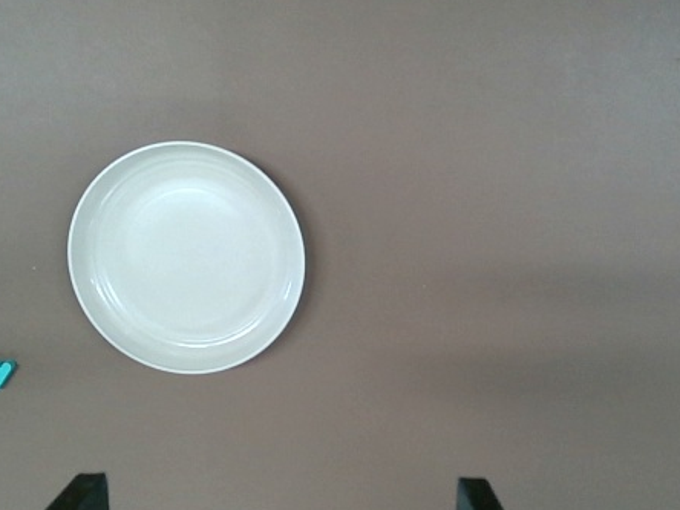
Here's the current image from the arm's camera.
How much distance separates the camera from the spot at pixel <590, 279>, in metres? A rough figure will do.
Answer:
0.52 metres from the camera.
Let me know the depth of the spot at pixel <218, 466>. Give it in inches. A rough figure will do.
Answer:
22 inches or so.
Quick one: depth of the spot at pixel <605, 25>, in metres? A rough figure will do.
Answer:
Approximately 0.48 metres.
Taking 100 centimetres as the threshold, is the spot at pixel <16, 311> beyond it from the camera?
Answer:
Nope
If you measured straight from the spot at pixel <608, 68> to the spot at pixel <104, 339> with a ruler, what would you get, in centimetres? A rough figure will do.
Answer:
approx 49 centimetres
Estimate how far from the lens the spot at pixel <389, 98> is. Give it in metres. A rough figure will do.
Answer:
About 0.49 metres.
